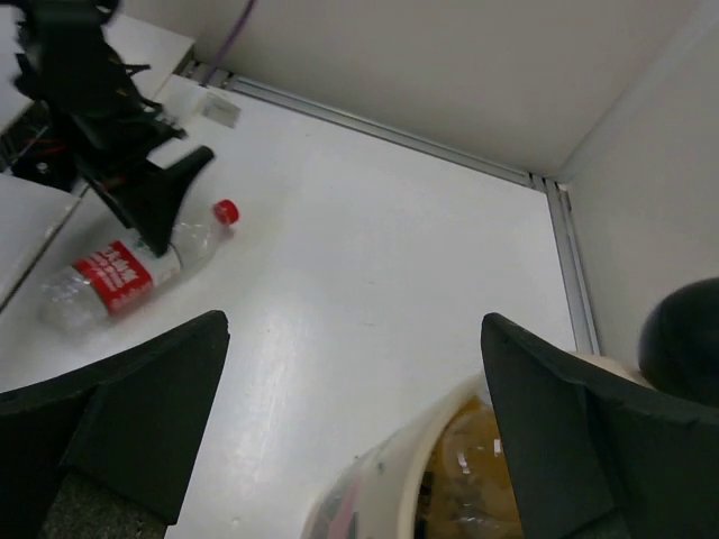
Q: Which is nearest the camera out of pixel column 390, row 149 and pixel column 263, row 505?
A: Pixel column 263, row 505.
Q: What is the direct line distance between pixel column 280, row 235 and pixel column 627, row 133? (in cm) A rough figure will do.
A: About 62 cm.
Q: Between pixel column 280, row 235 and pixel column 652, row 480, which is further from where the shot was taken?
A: Pixel column 280, row 235.
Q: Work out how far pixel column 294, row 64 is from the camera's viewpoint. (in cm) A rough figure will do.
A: About 78 cm.
